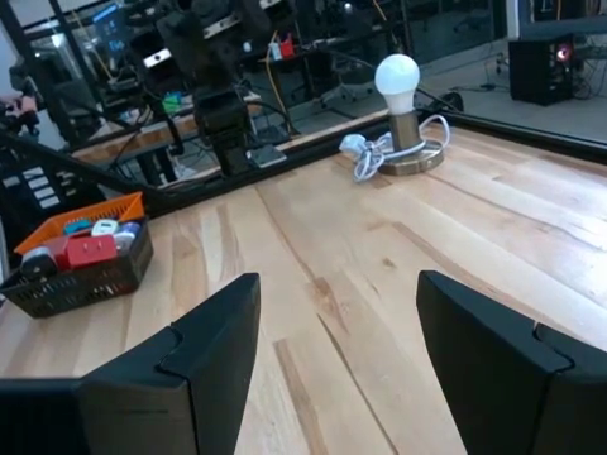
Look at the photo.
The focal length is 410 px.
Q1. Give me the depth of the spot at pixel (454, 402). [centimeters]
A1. 9 cm

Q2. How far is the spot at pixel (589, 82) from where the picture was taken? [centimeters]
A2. 312 cm

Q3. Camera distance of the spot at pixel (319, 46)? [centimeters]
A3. 390 cm

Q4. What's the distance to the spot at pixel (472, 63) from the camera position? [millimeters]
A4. 4428 mm

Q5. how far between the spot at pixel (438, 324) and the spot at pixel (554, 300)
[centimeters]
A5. 26 cm

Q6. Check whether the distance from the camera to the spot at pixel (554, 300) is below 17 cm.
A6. nope

